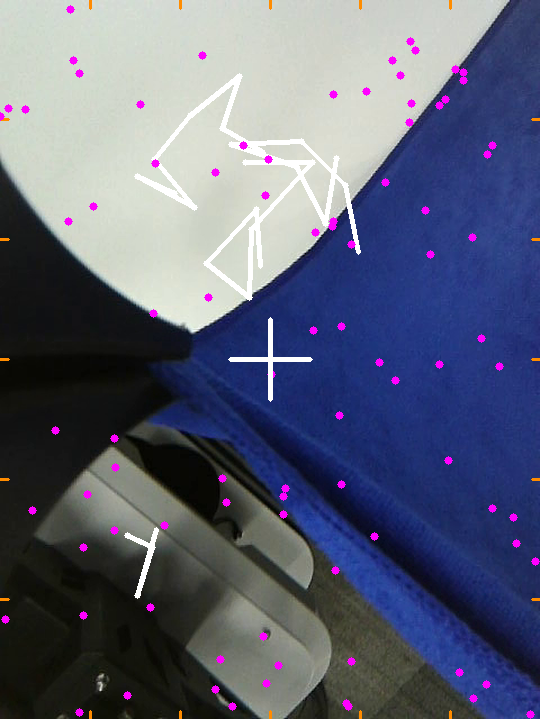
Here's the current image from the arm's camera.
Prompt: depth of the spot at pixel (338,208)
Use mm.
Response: 376

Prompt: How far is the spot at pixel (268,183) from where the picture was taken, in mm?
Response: 369

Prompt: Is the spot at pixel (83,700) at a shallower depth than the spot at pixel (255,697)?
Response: yes

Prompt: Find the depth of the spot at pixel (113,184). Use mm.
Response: 357

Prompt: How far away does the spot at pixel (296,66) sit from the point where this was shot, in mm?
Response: 362

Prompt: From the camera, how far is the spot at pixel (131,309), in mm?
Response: 91

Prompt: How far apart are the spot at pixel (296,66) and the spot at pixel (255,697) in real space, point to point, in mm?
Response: 483

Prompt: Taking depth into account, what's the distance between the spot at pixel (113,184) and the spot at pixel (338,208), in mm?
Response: 147

